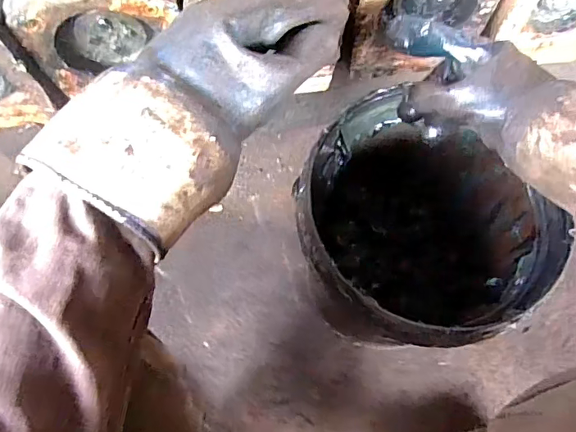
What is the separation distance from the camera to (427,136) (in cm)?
47.3

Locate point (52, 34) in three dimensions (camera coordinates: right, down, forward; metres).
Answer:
(-0.221, -0.169, 0.456)

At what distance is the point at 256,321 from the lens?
0.81 metres

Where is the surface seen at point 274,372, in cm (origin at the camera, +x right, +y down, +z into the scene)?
(-2.3, 25.9, 79.7)

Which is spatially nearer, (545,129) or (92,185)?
(92,185)

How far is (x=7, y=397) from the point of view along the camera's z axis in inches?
9.19

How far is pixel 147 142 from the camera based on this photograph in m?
0.26

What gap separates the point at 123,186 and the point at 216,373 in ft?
1.96

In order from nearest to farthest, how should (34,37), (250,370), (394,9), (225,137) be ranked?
(225,137), (34,37), (394,9), (250,370)

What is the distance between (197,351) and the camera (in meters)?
0.80

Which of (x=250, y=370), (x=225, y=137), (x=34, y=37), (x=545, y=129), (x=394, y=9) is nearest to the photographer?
(x=225, y=137)

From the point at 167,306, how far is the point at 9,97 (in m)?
0.43

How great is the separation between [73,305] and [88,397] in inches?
1.97

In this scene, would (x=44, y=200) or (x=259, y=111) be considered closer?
(x=44, y=200)

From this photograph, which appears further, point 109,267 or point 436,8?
point 436,8

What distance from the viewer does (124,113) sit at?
0.26 m

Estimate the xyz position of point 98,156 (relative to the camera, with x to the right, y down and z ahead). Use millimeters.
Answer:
(-98, -31, 253)

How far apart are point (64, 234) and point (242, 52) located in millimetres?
140

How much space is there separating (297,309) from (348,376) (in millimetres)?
140

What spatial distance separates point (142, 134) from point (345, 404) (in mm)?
659

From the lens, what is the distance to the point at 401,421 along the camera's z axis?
772 mm

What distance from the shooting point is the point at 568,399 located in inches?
13.42

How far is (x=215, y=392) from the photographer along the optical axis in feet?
2.53
